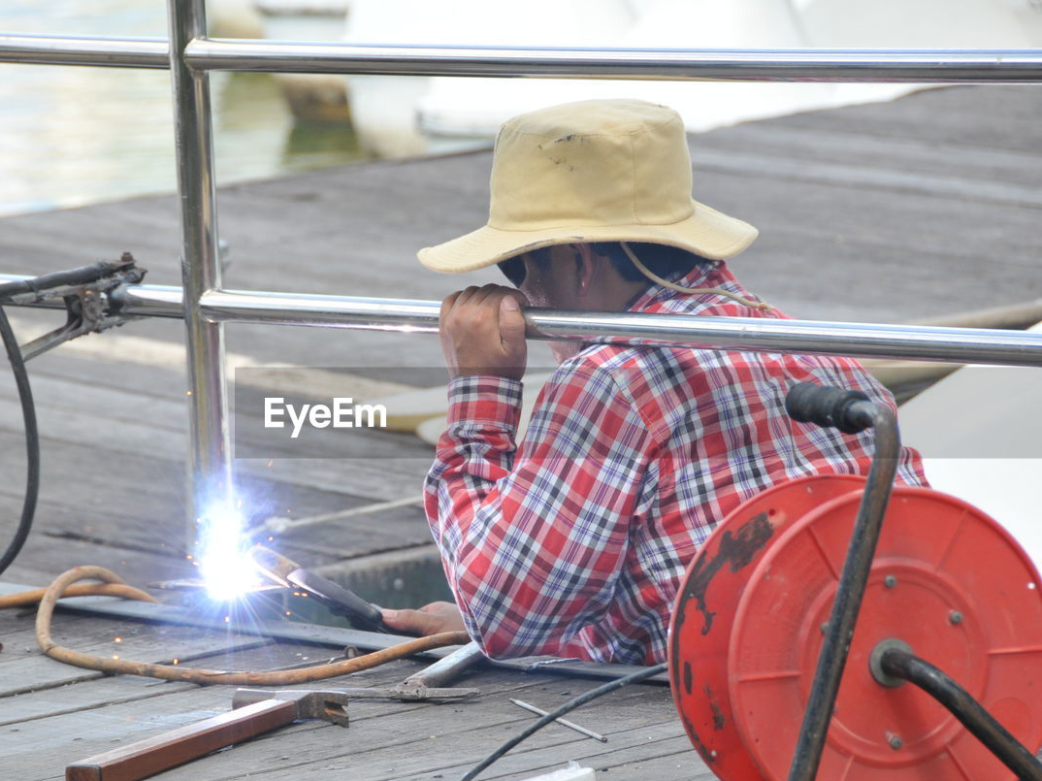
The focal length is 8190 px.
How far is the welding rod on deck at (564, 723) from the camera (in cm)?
789.3
